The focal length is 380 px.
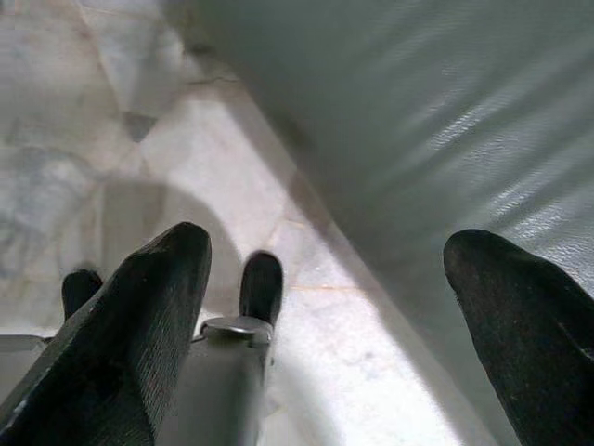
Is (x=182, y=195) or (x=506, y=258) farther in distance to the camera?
(x=182, y=195)

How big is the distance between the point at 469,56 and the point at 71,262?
27.16 inches

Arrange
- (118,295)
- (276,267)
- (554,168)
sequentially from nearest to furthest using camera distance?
(118,295), (554,168), (276,267)

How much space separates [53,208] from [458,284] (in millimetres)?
733

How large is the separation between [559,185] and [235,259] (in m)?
0.526

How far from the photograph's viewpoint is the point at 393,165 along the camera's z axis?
0.732 ft

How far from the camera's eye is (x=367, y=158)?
22.9 centimetres

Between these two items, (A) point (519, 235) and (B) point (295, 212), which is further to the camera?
(B) point (295, 212)

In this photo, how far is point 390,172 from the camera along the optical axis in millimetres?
225

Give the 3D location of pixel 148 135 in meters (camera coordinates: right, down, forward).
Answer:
(-0.263, -0.144, 0.655)

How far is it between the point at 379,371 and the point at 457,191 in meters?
0.522

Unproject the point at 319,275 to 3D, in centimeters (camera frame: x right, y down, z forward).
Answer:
(3.5, 9.8, 65.2)

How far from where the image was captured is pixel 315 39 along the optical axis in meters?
0.216

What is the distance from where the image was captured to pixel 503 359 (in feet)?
0.255

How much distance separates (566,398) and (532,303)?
0.61 inches

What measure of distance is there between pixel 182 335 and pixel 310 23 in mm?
192

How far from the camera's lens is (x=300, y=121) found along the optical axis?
0.249 meters

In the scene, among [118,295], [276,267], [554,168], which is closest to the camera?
[118,295]

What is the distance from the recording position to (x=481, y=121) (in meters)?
0.207

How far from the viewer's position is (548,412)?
0.065m

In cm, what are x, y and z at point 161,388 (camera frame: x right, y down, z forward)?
(-2.6, 3.2, 7.1)

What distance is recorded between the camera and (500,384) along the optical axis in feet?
0.259

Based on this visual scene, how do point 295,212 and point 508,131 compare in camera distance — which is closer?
point 508,131
